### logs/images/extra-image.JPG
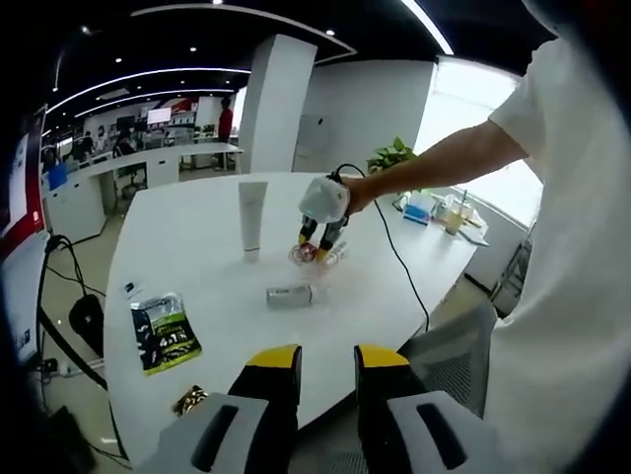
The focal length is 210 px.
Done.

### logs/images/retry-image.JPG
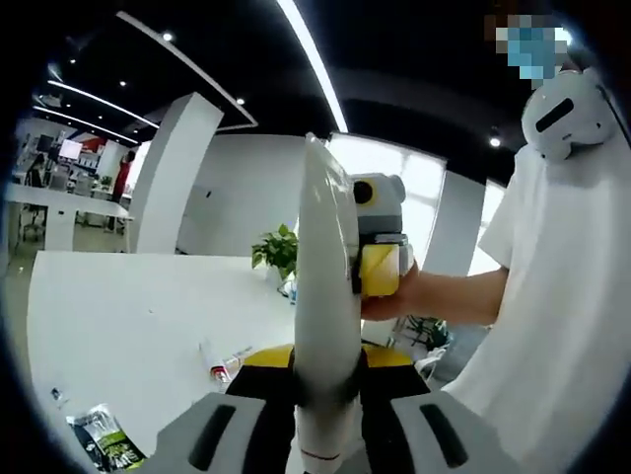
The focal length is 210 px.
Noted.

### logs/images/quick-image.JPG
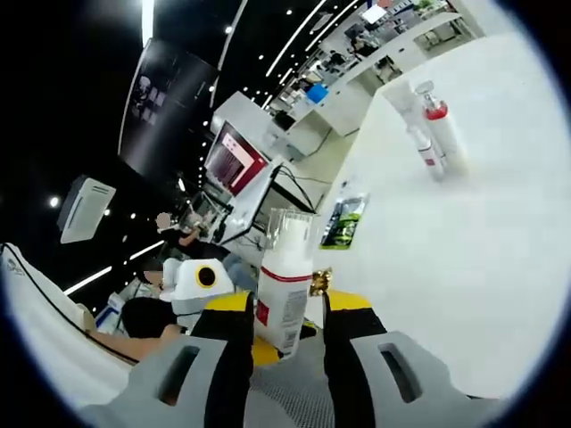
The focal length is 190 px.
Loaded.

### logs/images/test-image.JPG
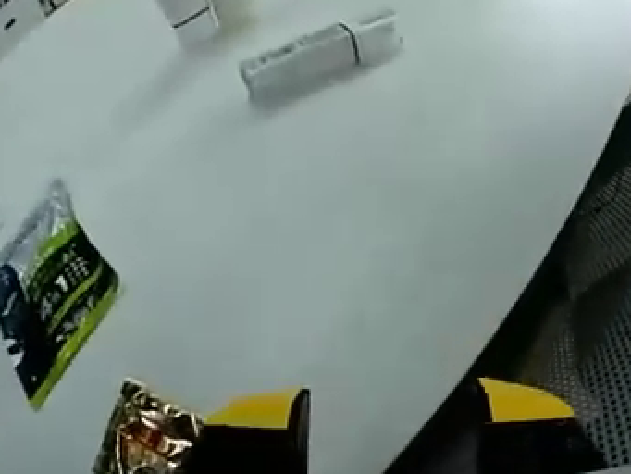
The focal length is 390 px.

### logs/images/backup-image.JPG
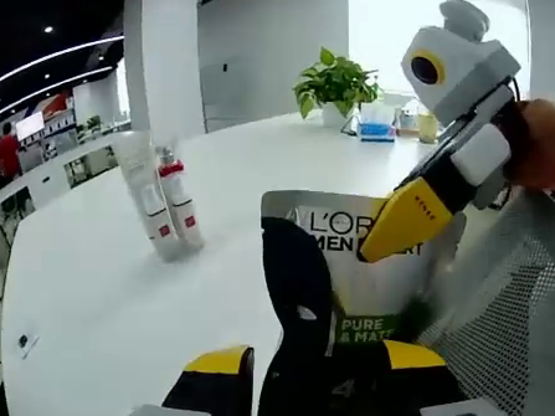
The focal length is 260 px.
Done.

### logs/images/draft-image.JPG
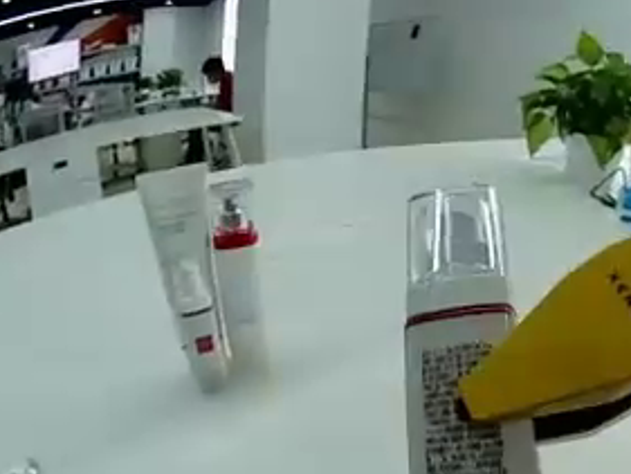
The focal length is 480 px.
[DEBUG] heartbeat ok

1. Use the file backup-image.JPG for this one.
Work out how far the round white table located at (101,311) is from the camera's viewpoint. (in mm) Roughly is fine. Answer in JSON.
{"estimate_mm": 279}
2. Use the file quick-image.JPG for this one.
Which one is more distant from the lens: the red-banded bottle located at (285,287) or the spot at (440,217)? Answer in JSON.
{"estimate": "spot at (440,217)"}
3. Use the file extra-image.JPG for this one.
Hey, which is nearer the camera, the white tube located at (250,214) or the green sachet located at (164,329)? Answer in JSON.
{"estimate": "green sachet"}
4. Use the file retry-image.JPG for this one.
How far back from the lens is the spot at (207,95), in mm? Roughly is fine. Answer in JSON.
{"estimate_mm": 2063}
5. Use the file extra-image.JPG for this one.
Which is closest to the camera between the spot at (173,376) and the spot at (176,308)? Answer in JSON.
{"estimate": "spot at (173,376)"}
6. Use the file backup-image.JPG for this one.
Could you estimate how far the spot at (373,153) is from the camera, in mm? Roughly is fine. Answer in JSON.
{"estimate_mm": 758}
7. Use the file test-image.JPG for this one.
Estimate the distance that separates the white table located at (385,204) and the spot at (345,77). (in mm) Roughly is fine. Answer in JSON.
{"estimate_mm": 117}
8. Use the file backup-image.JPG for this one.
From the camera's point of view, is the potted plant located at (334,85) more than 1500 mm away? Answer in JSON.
{"estimate": false}
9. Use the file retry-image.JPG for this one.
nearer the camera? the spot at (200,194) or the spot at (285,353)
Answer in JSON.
{"estimate": "spot at (285,353)"}
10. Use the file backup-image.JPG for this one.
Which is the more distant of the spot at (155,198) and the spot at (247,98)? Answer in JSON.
{"estimate": "spot at (247,98)"}
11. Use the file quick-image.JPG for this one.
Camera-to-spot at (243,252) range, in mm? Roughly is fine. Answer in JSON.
{"estimate_mm": 1891}
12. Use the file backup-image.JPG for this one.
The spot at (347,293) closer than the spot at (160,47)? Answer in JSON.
{"estimate": true}
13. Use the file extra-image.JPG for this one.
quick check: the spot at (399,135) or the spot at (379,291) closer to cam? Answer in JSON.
{"estimate": "spot at (379,291)"}
